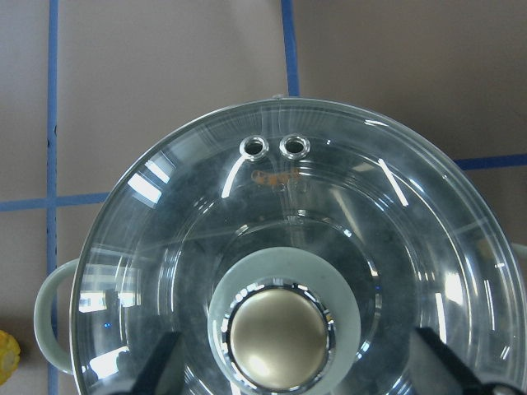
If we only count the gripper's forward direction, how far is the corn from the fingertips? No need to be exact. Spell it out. One hundred seventy-two millimetres.
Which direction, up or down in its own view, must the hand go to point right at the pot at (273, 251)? Up.
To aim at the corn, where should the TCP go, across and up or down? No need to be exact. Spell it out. Left by two hundred forty-one millimetres and down by ninety-four millimetres.
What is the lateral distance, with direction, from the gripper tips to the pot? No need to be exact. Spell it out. Left by eight millimetres.
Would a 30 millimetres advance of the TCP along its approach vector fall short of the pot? No.
